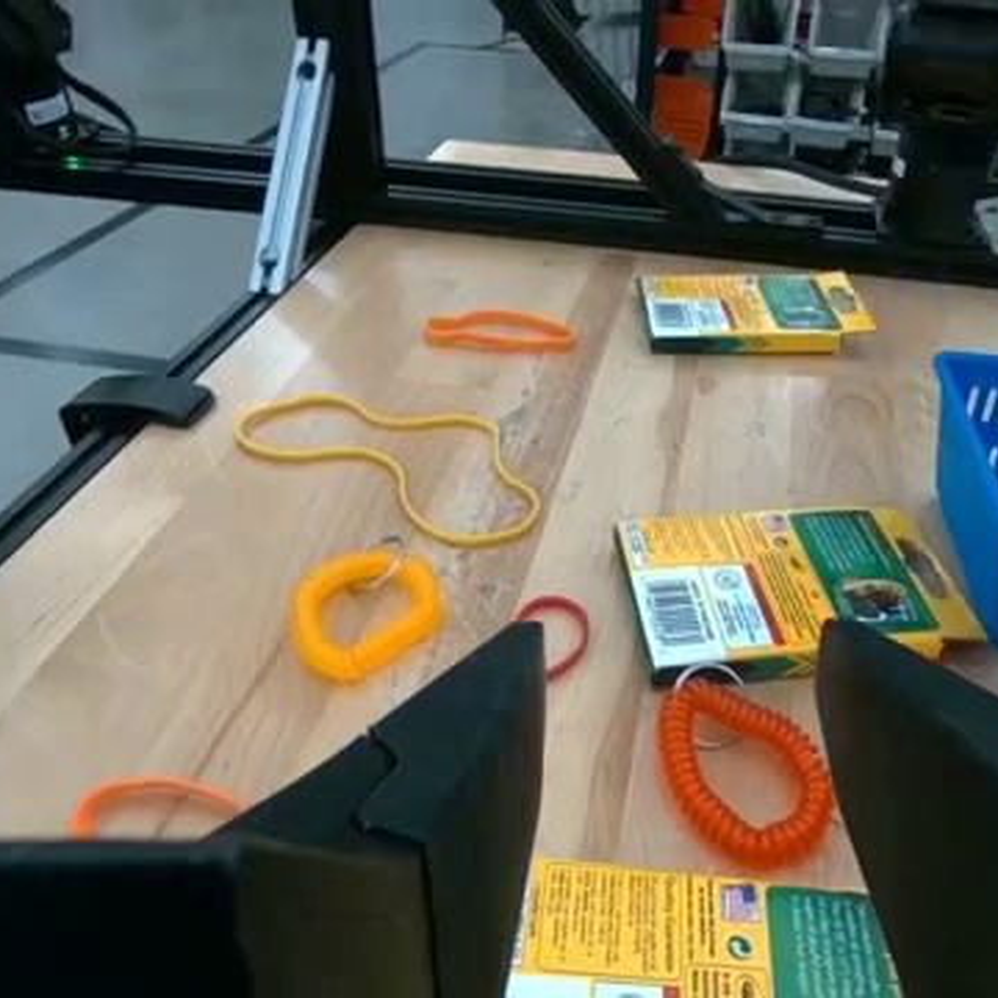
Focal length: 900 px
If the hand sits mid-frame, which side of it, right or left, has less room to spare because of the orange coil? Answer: Right
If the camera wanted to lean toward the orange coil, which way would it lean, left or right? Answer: Right
